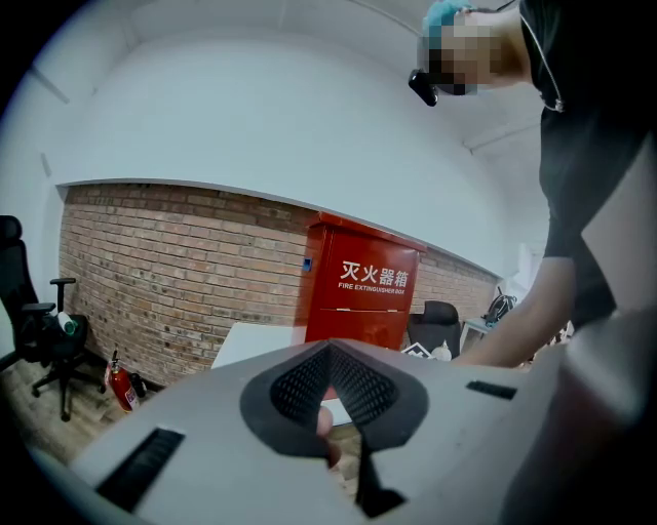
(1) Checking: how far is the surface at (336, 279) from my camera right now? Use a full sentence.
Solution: The z-distance from the camera to the surface at (336, 279) is 14.1in.
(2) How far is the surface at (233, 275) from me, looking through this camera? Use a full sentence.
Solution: The depth of the surface at (233, 275) is 29.0in.
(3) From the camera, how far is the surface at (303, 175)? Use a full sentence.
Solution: The estimated depth of the surface at (303, 175) from the camera is 27.8in.
